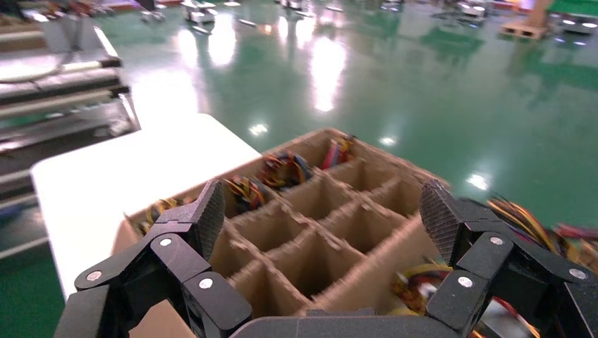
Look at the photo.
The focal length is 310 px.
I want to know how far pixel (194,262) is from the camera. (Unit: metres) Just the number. 0.091
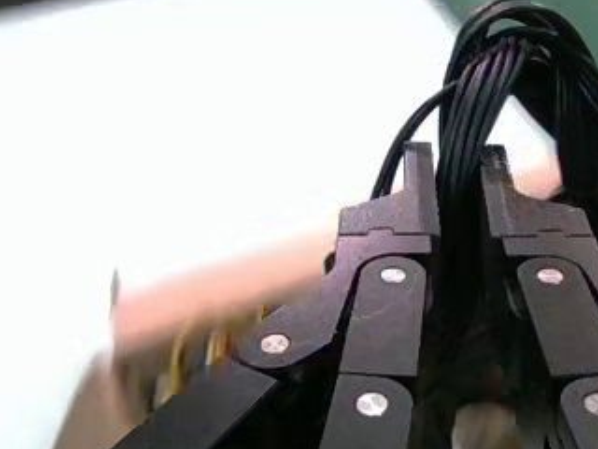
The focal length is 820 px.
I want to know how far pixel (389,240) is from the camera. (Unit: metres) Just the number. 0.127
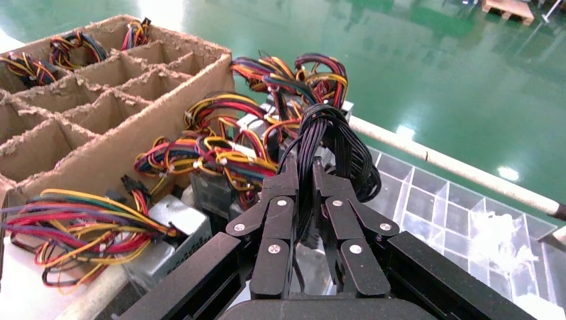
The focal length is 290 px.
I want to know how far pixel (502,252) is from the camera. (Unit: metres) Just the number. 0.481
